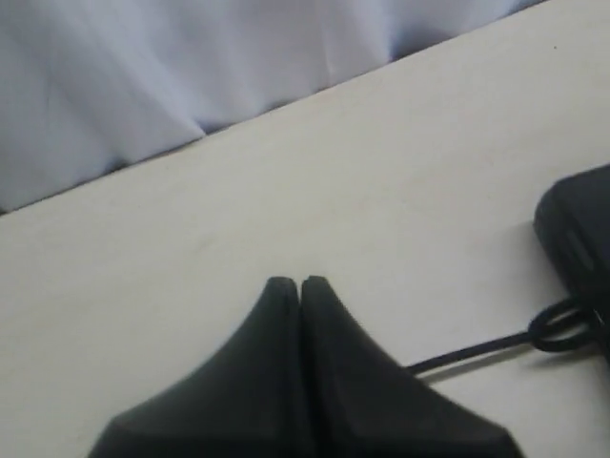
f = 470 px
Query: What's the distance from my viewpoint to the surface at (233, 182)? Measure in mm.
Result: About 431 millimeters
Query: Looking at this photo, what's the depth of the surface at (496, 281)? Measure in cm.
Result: About 33.1 centimeters
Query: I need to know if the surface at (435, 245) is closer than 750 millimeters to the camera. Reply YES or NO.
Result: YES
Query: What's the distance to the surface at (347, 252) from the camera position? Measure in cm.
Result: About 36.9 centimeters
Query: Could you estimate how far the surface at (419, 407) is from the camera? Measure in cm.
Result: About 6.6 centimeters
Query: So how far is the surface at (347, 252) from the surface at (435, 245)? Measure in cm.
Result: About 6.7 centimeters
